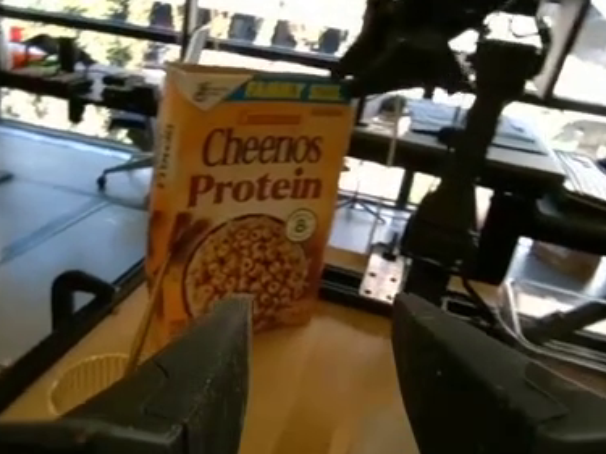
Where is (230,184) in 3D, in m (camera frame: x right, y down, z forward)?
(-0.076, -0.044, 0.539)

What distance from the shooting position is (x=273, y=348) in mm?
610

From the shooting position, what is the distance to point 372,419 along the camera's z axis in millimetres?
532

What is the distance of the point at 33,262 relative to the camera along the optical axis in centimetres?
229.6

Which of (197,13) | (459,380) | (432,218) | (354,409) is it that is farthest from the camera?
(197,13)

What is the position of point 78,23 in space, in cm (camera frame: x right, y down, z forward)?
(-154.8, -140.2, 347.8)

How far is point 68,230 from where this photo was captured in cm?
262.4

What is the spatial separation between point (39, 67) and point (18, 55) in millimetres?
123

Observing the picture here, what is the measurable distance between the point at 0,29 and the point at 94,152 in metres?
1.703

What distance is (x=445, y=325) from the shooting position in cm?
9.0

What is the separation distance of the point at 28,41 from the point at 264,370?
7.803ft

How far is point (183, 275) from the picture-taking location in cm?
56.2

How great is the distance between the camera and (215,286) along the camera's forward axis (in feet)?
1.911

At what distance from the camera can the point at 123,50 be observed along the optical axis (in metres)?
3.495

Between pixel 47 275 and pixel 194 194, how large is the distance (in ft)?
6.519

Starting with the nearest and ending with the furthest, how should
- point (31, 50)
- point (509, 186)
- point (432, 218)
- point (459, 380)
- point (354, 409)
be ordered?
point (459, 380) → point (354, 409) → point (432, 218) → point (509, 186) → point (31, 50)

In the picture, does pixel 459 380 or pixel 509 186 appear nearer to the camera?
pixel 459 380

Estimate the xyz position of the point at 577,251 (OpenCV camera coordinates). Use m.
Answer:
(0.517, 0.045, 1.016)

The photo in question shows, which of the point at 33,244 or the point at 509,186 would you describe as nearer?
the point at 509,186

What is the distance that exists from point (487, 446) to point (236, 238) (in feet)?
1.666

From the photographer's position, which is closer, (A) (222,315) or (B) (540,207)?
(A) (222,315)

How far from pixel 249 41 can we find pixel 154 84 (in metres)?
1.507

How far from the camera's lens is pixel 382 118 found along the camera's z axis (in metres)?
1.144
